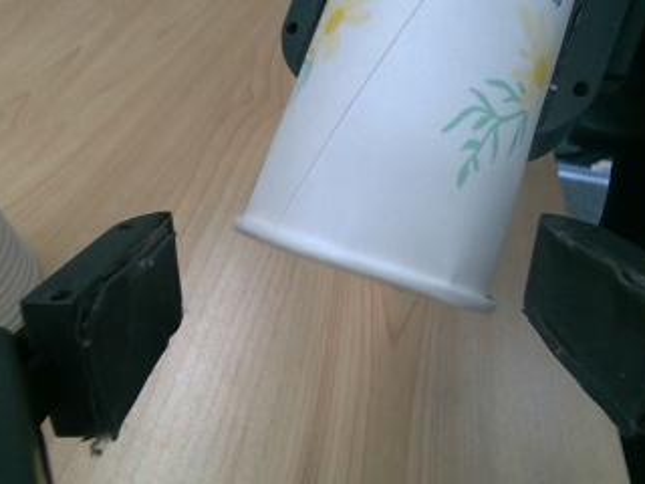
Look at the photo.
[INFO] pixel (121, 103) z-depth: 317 millimetres
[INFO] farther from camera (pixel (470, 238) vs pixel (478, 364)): Pixel (478, 364)
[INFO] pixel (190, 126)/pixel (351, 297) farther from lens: Pixel (190, 126)
